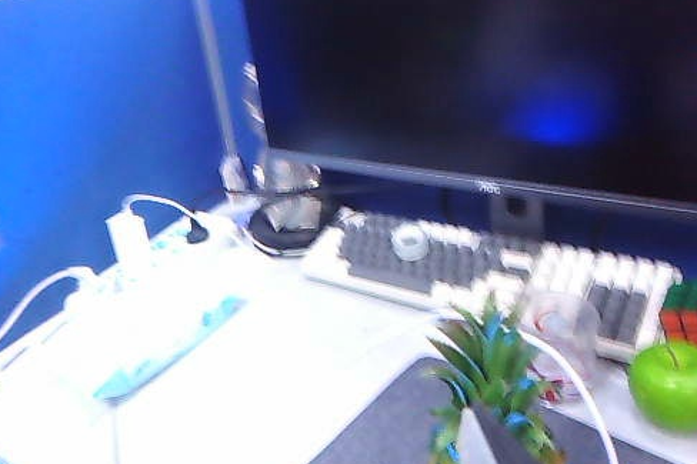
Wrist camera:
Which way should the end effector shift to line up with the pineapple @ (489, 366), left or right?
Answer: right
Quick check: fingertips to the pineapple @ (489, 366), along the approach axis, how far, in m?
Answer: about 0.250 metres
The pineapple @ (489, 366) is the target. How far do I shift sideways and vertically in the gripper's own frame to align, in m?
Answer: 0.153 metres right and 0.272 metres down
